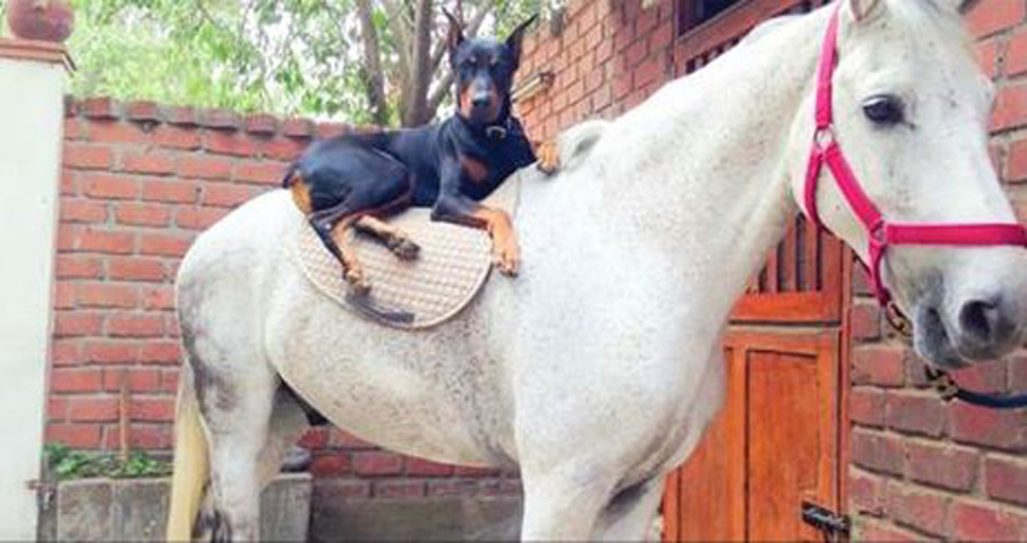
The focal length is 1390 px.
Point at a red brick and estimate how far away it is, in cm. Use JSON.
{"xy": [942, 466], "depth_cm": 426.7}
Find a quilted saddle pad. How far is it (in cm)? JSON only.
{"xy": [414, 278], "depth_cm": 372.7}
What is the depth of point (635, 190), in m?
3.57
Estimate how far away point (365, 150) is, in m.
3.94
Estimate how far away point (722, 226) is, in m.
3.49
